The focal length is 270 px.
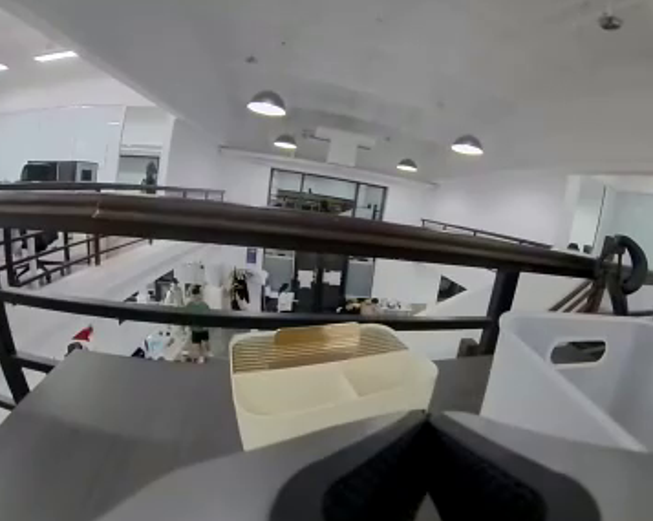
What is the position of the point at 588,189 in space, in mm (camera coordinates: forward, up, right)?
(3276, 1362, 4351)

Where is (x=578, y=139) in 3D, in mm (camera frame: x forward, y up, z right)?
(2587, 1798, 3308)

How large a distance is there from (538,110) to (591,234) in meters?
2.373

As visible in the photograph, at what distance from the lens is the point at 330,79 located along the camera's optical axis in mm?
4291

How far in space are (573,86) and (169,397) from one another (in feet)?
15.843

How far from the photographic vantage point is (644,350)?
150 mm

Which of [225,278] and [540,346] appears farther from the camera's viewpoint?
[225,278]

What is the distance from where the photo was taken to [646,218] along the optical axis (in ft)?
8.155

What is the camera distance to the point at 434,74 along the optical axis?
139.07 inches

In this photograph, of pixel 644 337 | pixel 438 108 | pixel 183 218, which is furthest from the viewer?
pixel 438 108

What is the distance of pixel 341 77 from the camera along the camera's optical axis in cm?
419.8

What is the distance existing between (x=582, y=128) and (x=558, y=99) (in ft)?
2.117

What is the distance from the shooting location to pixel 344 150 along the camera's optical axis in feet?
19.675

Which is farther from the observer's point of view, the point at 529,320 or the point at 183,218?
the point at 183,218

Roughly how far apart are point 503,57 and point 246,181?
5.759 m

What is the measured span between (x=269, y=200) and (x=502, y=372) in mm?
6953

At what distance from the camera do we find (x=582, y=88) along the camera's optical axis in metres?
2.313

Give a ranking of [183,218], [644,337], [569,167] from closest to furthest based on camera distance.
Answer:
[644,337]
[183,218]
[569,167]

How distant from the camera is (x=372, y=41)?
3.181 metres

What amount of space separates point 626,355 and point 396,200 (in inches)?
264.73

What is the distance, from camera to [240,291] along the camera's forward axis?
7.112 m

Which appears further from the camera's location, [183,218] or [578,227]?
[578,227]

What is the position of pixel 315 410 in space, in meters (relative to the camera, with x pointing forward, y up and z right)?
(0.232, -0.133, -0.015)
